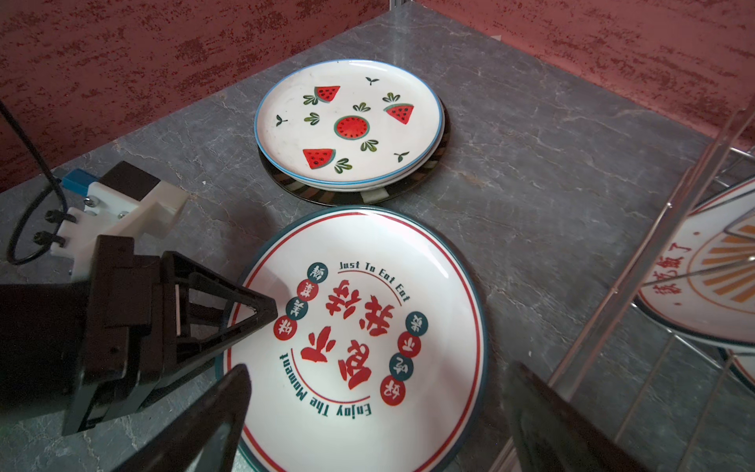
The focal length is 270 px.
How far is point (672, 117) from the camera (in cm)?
33.0
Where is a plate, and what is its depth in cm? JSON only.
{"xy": [350, 115], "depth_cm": 31.5}
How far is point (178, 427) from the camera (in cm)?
6.8
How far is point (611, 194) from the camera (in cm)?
27.8
